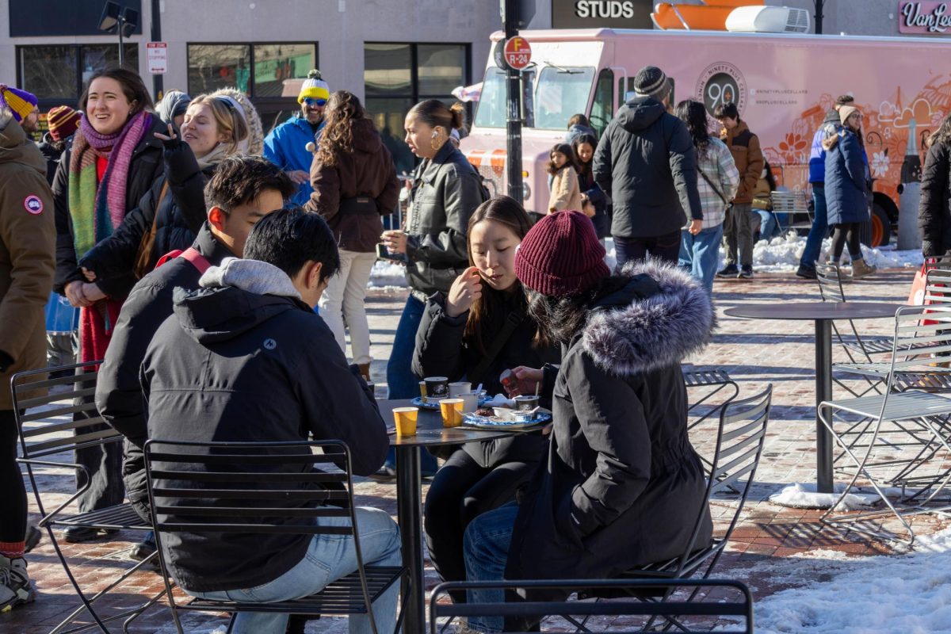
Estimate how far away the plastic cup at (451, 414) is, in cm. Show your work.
Opposite edges: (451, 398), (451, 427)
Real span ≈ 9.5 cm
Apparent span = 427 - 398 = 29 px
Focal length ≈ 1270 px
Distance from the camera = focal length * real span / apparent span = 1270 * 9.5 / 29 = 416.0 cm
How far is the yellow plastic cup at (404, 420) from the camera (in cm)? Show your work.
Opposite edges: (405, 407), (405, 437)
Real span ≈ 9.6 cm
Apparent span = 437 - 407 = 30 px
Distance from the camera = focal length * real span / apparent span = 1270 * 9.6 / 30 = 406.4 cm
